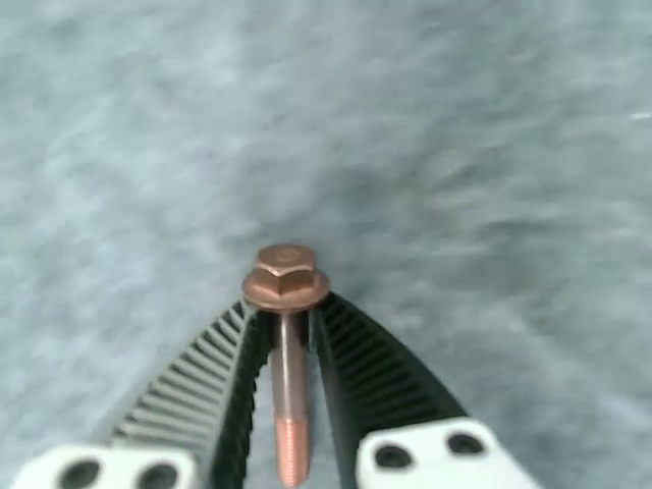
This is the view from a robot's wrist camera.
Q1. is point 56,229 behind point 626,418 depth-wise
A1. no

Q2. Range to the copper bolt seen at 286,284 in cm? Roughly is fine. Just the number.
A2. 11

Q3. i need the depth for point 59,277
In cm, please. Roughly is fine. Just the number.
A3. 12

Q4. Depth estimate for point 288,159, please. In cm, please. Roughly is fine. Just the number.
A4. 12

